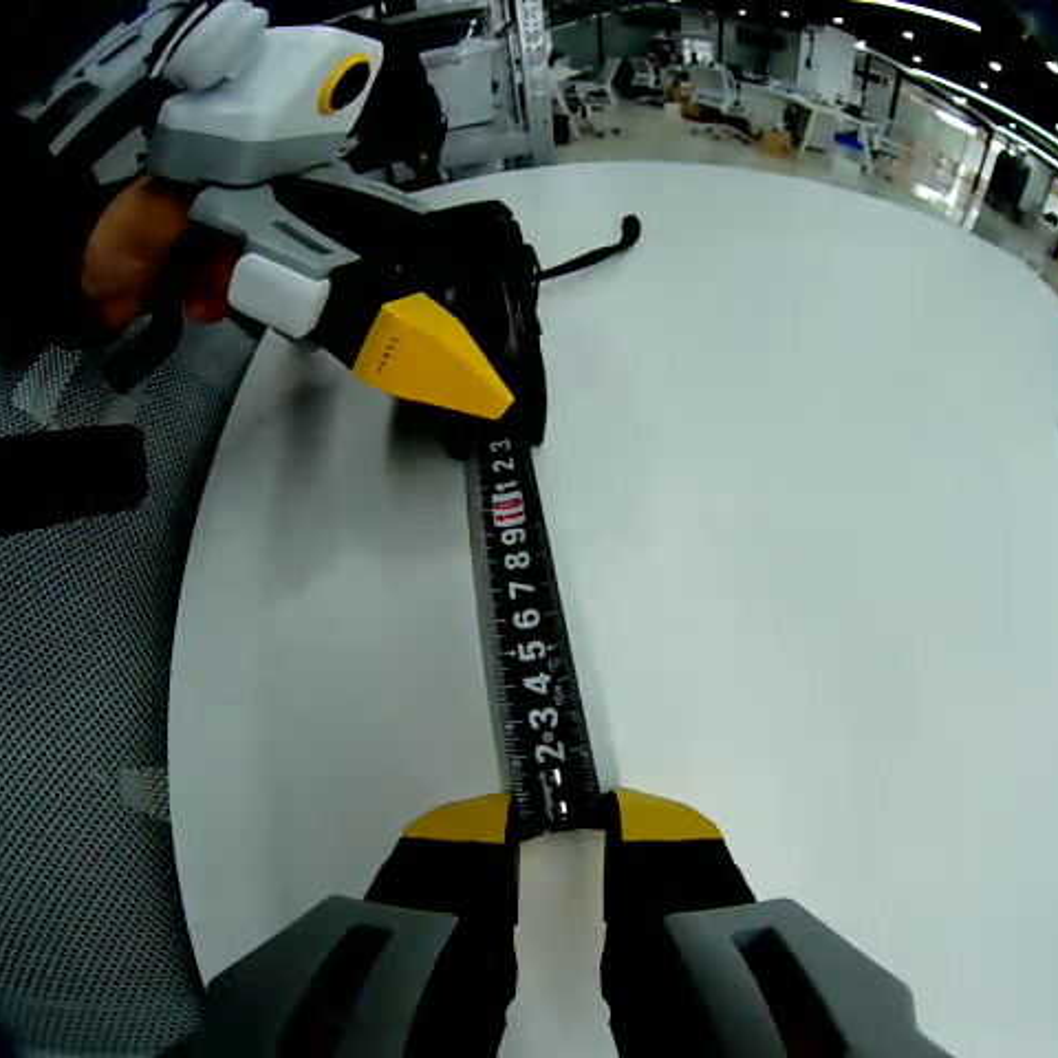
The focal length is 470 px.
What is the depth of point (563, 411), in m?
0.193
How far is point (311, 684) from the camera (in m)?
0.141
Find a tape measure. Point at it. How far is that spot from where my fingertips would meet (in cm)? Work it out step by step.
Where the fingertips would meet: at (579, 773), depth: about 12.5 cm
Tape measure: at (536, 693), depth: about 11.7 cm
Ahead = object depth - fingertip depth = 11.7 - 12.5 = -0.8 cm
Right of the fingertips: about -1.1 cm
Down from the fingertips: about -2.7 cm
Distance = sqrt(ahead^2 + right^2 + down^2) = sqrt((-0.8)^2 + (-1.1)^2 + (-2.7)^2) = 3.0 cm
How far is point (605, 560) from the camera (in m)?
0.156
